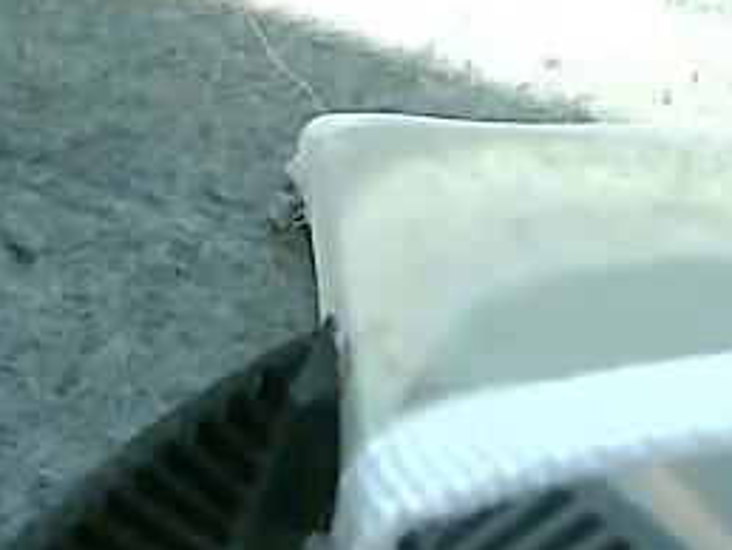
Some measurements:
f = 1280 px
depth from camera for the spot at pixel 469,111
300 mm.
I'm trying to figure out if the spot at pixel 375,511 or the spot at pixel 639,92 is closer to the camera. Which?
The spot at pixel 375,511.
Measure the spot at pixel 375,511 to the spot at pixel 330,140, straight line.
193 mm.
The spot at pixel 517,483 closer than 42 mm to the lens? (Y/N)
N.
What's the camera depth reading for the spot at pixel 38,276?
288 mm.
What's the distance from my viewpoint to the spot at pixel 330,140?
288 mm.
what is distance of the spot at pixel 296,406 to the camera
126 mm.
